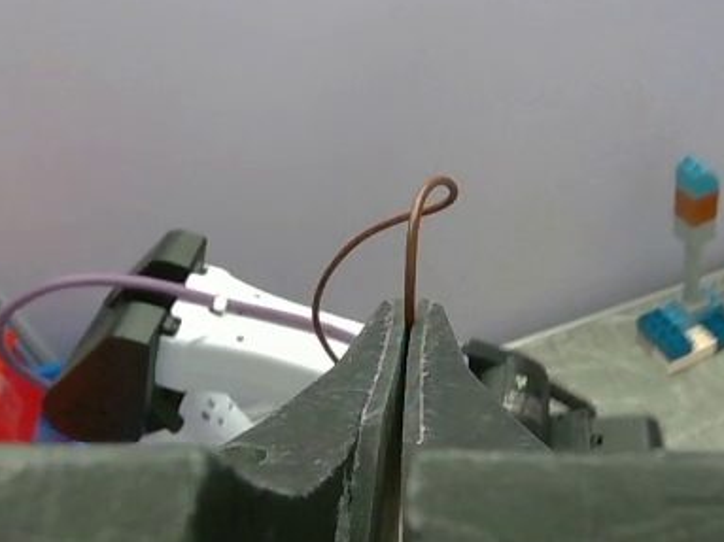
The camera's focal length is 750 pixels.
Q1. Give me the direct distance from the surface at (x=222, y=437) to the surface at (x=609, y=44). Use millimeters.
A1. Best guess: 533mm.

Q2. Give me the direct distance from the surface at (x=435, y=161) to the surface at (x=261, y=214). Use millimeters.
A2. Best guess: 189mm.

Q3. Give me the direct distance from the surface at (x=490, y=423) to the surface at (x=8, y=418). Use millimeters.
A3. Best guess: 678mm.

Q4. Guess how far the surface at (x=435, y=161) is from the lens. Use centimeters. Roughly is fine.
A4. 78cm.

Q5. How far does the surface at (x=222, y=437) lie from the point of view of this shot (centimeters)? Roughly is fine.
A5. Somewhere near 52cm.

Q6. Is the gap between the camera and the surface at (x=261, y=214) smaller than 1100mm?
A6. yes

